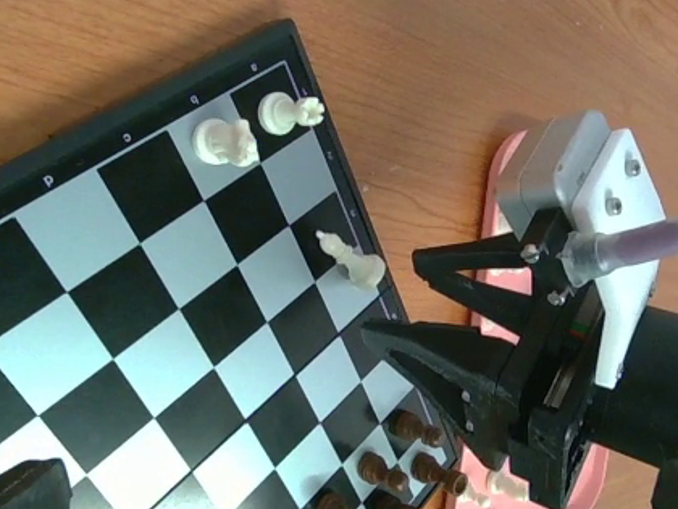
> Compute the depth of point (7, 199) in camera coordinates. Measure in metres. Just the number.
0.209
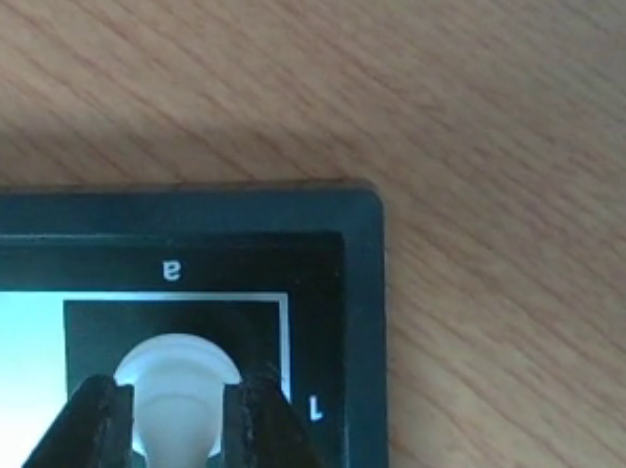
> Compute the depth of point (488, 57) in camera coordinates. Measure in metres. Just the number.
0.129
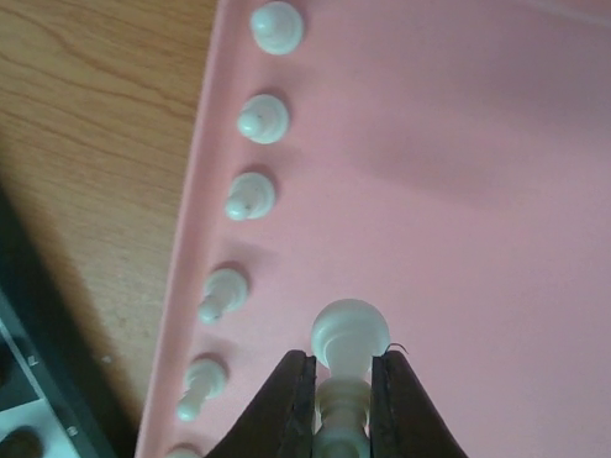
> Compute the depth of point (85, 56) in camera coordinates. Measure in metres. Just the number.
0.167
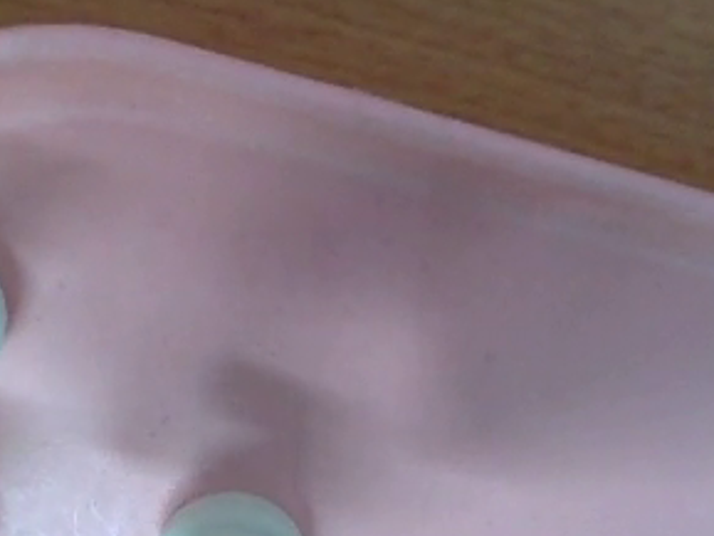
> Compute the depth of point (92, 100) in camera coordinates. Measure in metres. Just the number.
0.090
